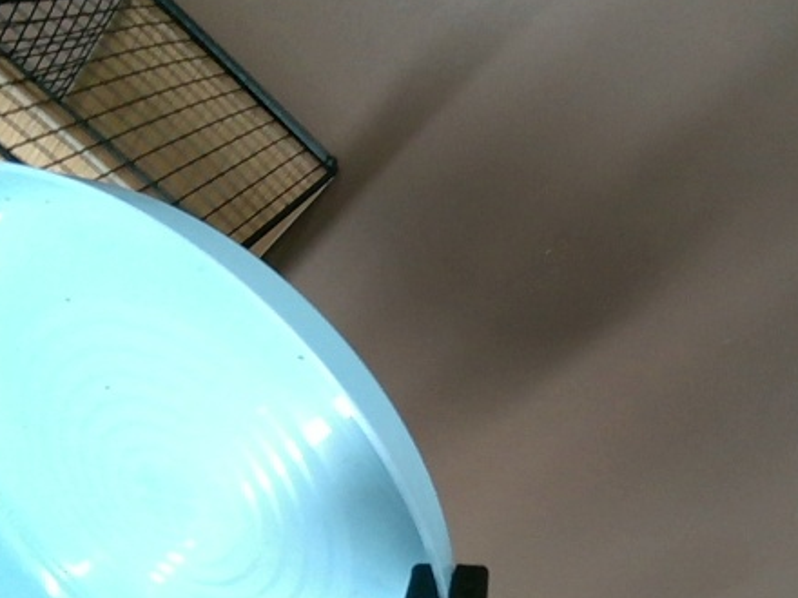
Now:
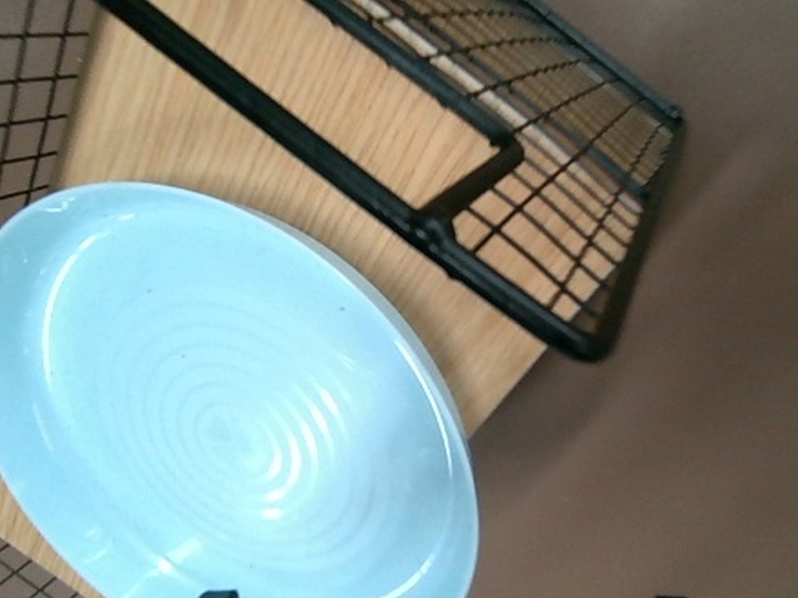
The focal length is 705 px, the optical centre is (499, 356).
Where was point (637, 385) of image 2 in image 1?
hidden
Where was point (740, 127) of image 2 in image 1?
[373, 178]
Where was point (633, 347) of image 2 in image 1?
hidden
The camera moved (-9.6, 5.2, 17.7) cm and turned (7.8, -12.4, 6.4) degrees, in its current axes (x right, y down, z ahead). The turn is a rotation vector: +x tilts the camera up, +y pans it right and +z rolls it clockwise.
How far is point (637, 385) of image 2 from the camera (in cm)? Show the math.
Match in image 1: hidden, so can't triangulate
Depth ≈ 37.4 cm
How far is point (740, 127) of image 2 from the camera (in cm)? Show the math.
Match in image 1: (373, 178)
Lens distortion: small
Without the rotation = (373, 178) rotated by (-7.8, 12.4, -6.4) degrees = (515, 286)
Parallax in x = 515 − 740 = -225 px
Pixels from centre = 515 − 499 = 16 px
Depth = (focal length × move right − pixels from centre × move ahead) ÷ parallax = (705 × (-9.6) − 16 × 17.7) ÷ (-225) = (-6768 − 283.2) ÷ (-225) = -7051.2 ÷ (-225) = 31.3 cm
